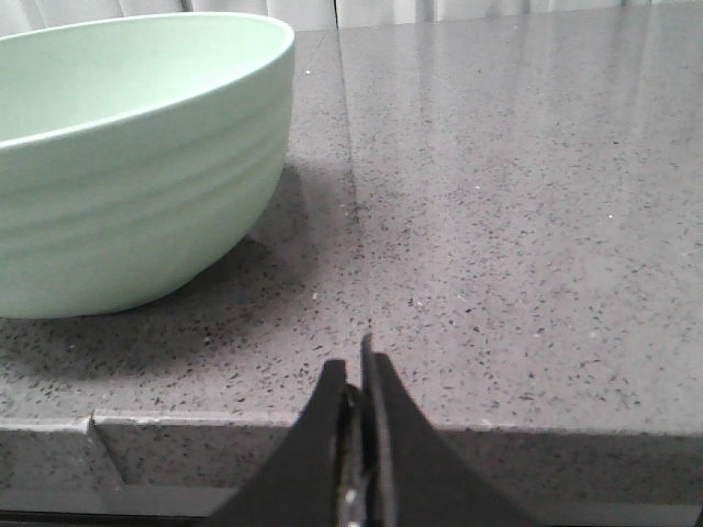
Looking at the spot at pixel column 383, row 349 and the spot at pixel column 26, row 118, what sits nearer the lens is the spot at pixel column 383, row 349.
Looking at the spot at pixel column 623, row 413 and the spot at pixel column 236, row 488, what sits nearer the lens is the spot at pixel column 623, row 413.
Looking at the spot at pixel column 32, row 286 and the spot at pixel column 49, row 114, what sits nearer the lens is the spot at pixel column 32, row 286.
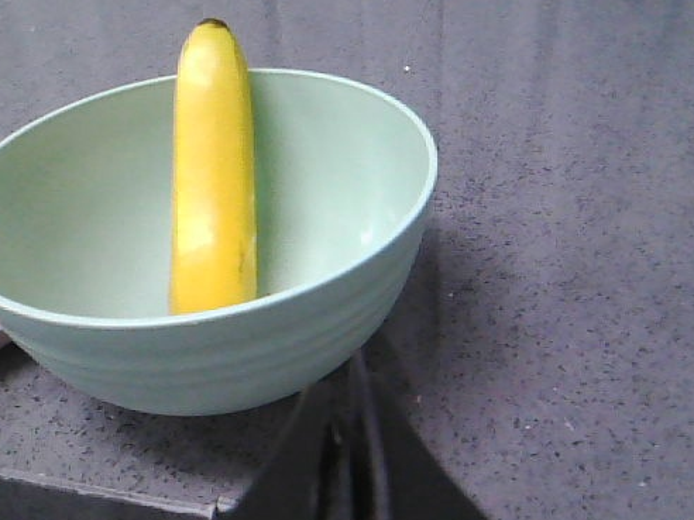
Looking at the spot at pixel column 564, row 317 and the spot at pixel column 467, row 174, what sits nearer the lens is the spot at pixel column 564, row 317.
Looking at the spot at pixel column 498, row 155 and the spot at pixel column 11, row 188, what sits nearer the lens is the spot at pixel column 11, row 188.
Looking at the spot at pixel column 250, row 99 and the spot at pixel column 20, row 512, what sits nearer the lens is the spot at pixel column 20, row 512.
